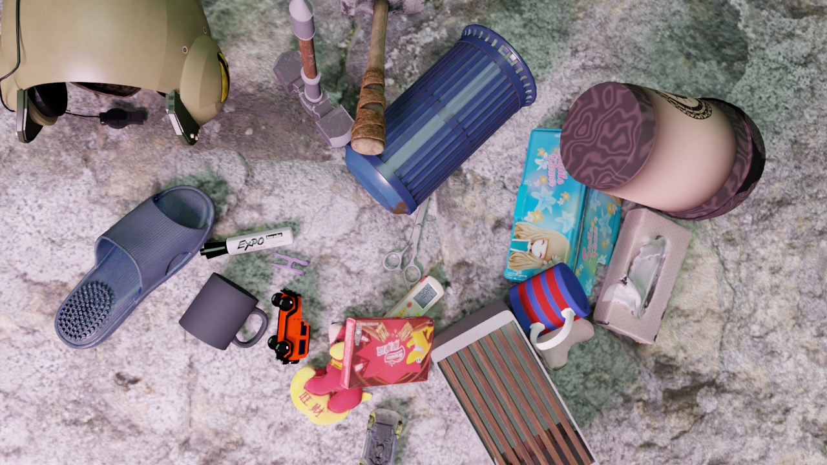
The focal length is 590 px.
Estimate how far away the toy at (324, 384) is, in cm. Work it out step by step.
Edge pixels: (331, 324), (360, 402)
Real span ~ 11.2 cm
Span in pixels = sqrt((360 - 331)**2 + (402 - 324)**2) = 83 px
Distance from the camera = focal length * real span / span in pixels = 590 * 11.2 / 83 = 79.6 cm
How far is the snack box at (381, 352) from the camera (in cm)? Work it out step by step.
Edge pixels: (343, 351), (431, 351)
Real span ~ 11.8 cm
Span in pixels = 431 - 343 = 88 px
Distance from the camera = focal length * real span / span in pixels = 590 * 11.8 / 88 = 79.1 cm
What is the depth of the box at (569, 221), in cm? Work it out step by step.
Edge pixels: (548, 129), (519, 282)
Real span ~ 22.4 cm
Span in pixels = sqrt((548 - 519)**2 + (282 - 129)**2) = 156 px
Distance from the camera = focal length * real span / span in pixels = 590 * 22.4 / 156 = 84.7 cm
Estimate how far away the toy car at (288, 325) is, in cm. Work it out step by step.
Edge pixels: (290, 289), (284, 364)
Real span ~ 10.0 cm
Span in pixels = sqrt((290 - 284)**2 + (364 - 289)**2) = 75 px
Distance from the camera = focal length * real span / span in pixels = 590 * 10.0 / 75 = 78.7 cm
